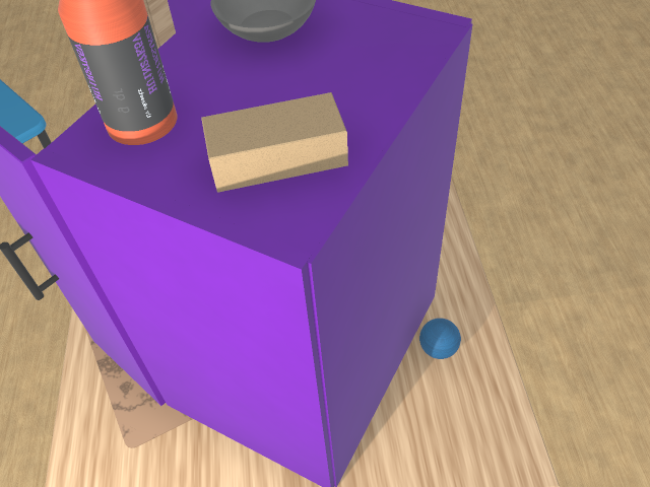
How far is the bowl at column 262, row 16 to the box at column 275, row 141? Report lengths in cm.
approximately 22.6 cm
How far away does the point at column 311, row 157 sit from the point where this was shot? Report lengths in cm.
approximately 49.4 cm
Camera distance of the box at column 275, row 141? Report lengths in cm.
approximately 47.9 cm
